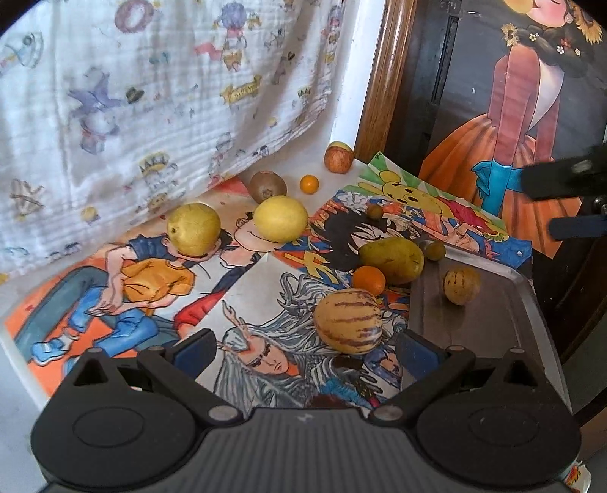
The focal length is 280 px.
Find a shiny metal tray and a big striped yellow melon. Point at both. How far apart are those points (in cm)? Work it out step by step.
Shiny metal tray: pixel (504, 322), depth ≈ 27.3 cm
Big striped yellow melon: pixel (348, 320), depth ≈ 19.1 cm
Offset in the image plane ≈ 21.4 cm
Depth offset = 27.3 - 19.1 = 8.2 cm
Distance = √(offset in the image plane² + depth offset²) = √(21.4² + 8.2²) = 22.9 cm
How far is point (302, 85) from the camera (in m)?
0.397
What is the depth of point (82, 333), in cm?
16.3
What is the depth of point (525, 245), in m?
0.380
